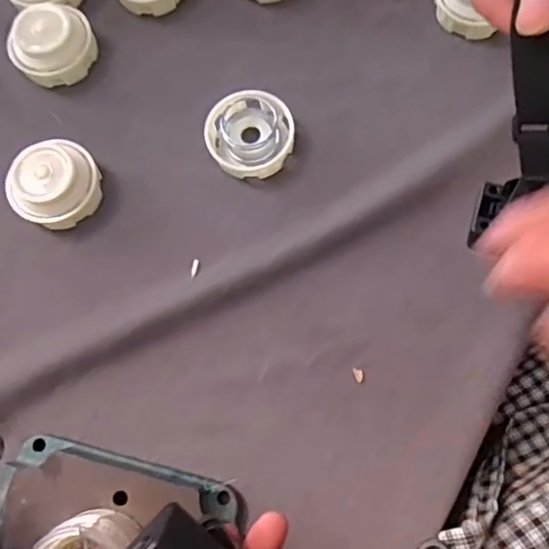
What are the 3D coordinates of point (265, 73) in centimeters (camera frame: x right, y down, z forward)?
(-0.7, -15.8, 46.5)

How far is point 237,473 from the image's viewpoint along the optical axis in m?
0.38

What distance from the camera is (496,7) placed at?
245 mm

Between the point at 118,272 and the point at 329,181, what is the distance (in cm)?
16.5

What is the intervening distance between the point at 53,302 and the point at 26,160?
100 millimetres

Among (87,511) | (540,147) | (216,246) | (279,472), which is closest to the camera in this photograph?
(540,147)

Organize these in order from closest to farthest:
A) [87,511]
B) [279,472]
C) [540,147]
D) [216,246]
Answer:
[540,147] → [87,511] → [279,472] → [216,246]

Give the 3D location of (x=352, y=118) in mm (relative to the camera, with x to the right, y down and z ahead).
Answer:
(59, -117, 440)

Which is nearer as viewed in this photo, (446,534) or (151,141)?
(446,534)

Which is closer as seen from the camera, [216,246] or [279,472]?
[279,472]

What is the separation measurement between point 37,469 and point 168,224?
183mm

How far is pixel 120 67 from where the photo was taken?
483mm

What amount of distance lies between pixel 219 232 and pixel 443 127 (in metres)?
0.18

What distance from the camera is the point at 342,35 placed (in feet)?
1.52

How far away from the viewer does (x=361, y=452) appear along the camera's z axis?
1.245 ft

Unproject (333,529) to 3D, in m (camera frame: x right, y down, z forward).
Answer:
(0.037, 0.161, 0.368)

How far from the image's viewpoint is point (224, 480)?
381mm

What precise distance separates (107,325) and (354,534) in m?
0.21

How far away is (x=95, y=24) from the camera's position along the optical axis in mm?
496

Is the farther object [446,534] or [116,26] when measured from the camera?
[116,26]

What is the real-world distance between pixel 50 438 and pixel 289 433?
0.16 m

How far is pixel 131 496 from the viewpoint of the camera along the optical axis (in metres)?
0.35

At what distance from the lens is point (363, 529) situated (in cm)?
36.6
